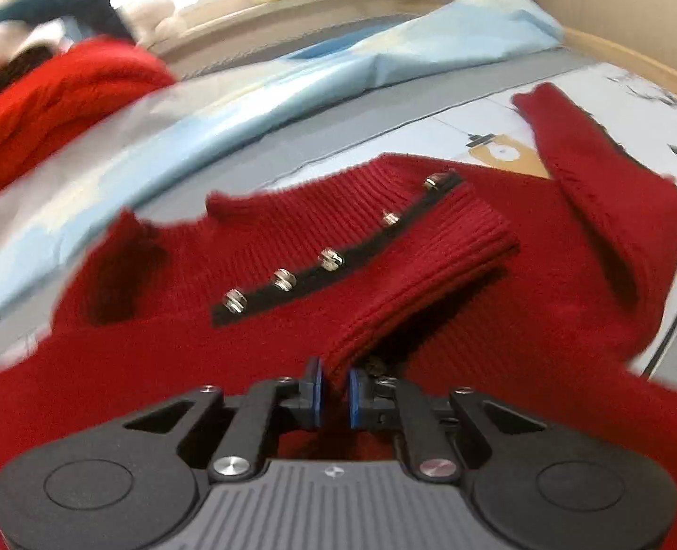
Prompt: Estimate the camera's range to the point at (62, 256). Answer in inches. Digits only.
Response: 12.9

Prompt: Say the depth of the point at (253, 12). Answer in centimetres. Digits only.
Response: 78.7

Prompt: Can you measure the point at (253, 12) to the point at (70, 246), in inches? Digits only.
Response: 33.8

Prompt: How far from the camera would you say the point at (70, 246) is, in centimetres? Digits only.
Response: 33.5

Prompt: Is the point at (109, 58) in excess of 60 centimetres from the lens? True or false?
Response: False.

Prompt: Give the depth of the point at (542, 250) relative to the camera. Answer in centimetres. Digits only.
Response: 18.7

